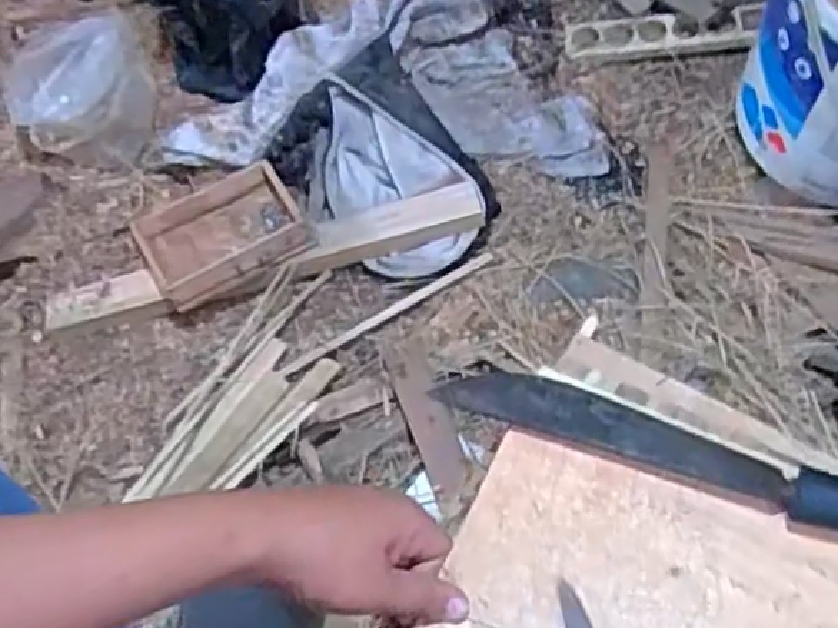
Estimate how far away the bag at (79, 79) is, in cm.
107.3
